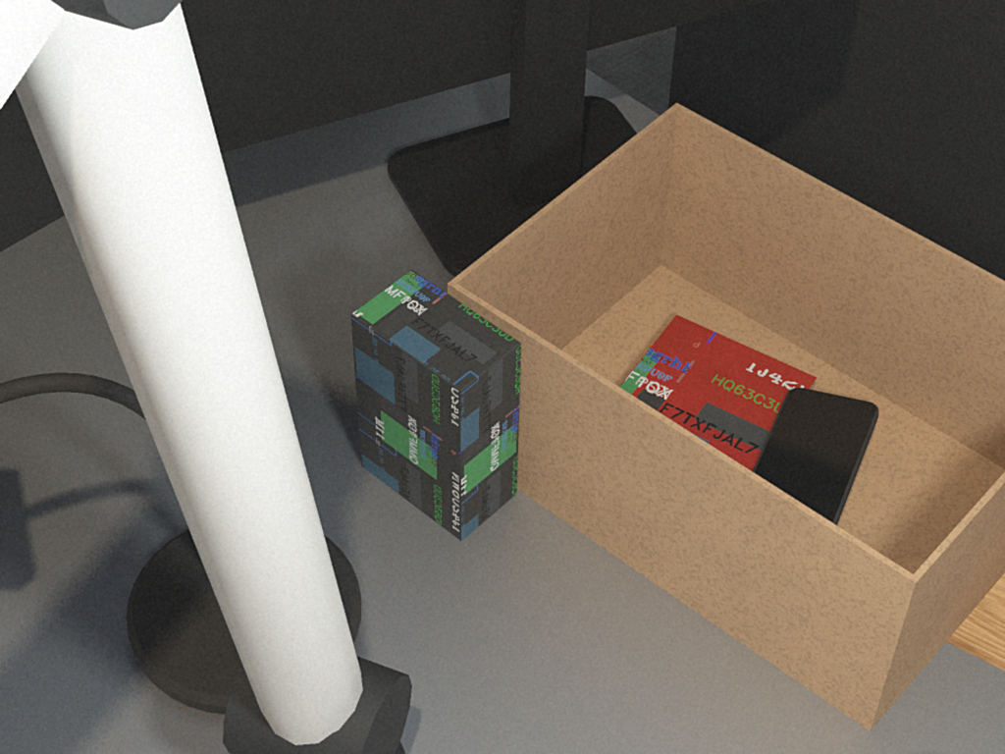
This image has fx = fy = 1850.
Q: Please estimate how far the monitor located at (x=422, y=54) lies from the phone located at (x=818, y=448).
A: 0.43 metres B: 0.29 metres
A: A: 0.43 metres
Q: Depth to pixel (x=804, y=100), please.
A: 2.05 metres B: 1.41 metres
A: A: 2.05 metres
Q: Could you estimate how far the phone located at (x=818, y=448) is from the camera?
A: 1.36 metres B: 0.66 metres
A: A: 1.36 metres
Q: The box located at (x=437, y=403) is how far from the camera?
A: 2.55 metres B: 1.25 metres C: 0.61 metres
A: B: 1.25 metres
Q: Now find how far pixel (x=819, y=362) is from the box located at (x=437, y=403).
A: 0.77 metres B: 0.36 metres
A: B: 0.36 metres
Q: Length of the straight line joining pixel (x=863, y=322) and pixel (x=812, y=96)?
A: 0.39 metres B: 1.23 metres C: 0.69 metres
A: C: 0.69 metres
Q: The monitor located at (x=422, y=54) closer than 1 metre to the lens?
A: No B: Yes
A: A: No
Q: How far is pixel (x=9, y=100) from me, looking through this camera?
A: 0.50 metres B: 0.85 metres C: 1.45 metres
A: C: 1.45 metres
